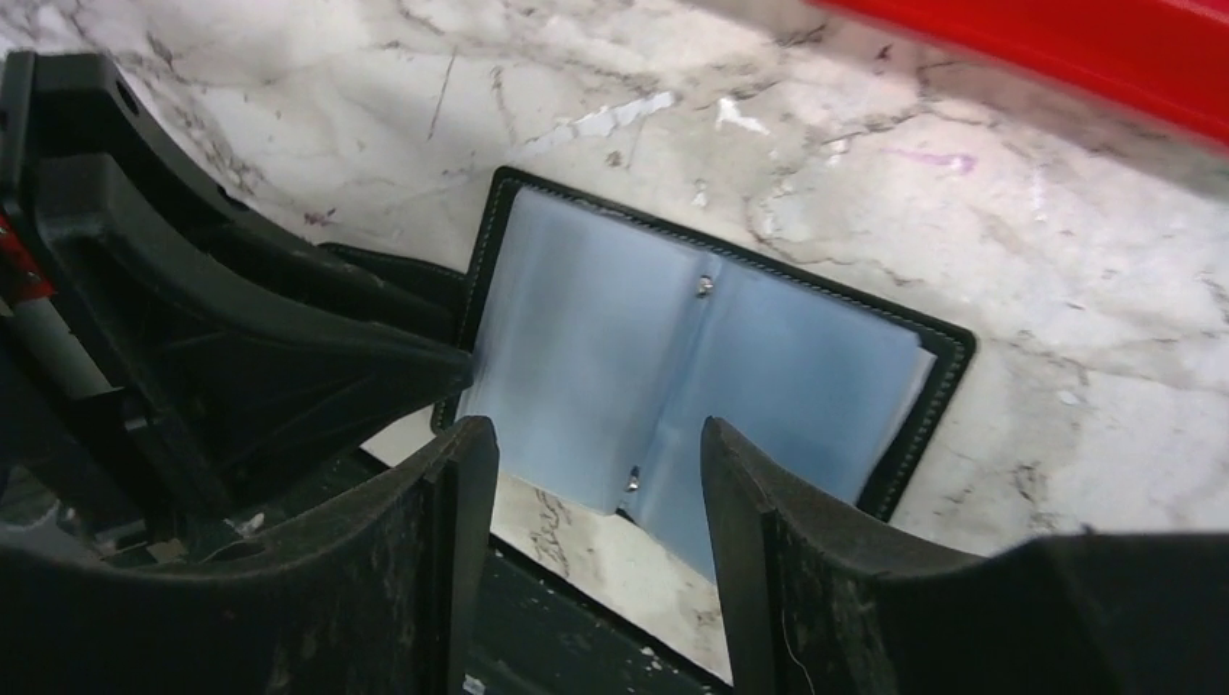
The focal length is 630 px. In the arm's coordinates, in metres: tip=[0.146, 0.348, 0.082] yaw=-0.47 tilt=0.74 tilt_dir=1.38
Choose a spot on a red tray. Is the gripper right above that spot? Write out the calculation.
Red tray: at (1132, 49)
Spot straight below the gripper: (647, 379)
Error right in the picture ≈ 0.117 m
Error up in the picture ≈ 0.085 m
Picture right, in the arm's axes = (cos(yaw), sin(yaw)) = (cos(-0.47), sin(-0.47)) = (0.892, -0.453)
Picture up, in the arm's axes = (-sin(yaw), cos(yaw)) = (0.453, 0.892)
Move = error right · picture right + error up · picture up = 0.117 · (0.892, -0.453) + 0.085 · (0.453, 0.892) = (0.143, 0.023) m
Target = tip + move = (0.146, 0.348) + (0.143, 0.023) = (0.289, 0.371) m
Distance to move = √(0.143² + 0.023²) = 0.145 m
Lined up (within 0.02 m)? 0.145 ≥ 0.02, so no
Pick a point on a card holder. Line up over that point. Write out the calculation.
Card holder: at (642, 329)
Spot straight below the gripper: (647, 379)
Error right in the picture ≈ -0.001 m
Error up in the picture ≈ 0.016 m
Picture right, in the arm's axes = (cos(yaw), sin(yaw)) = (cos(-0.47), sin(-0.47)) = (0.892, -0.453)
Picture up, in the arm's axes = (-sin(yaw), cos(yaw)) = (0.453, 0.892)
Move = error right · picture right + error up · picture up = -0.001 · (0.892, -0.453) + 0.016 · (0.453, 0.892) = (0.006, 0.015) m
Target = tip + move = (0.146, 0.348) + (0.006, 0.015) = (0.152, 0.363) m
Distance to move = √(0.006² + 0.015²) = 0.016 m
Lined up before the move (within 0.02 m)? 0.016 < 0.02, so yes
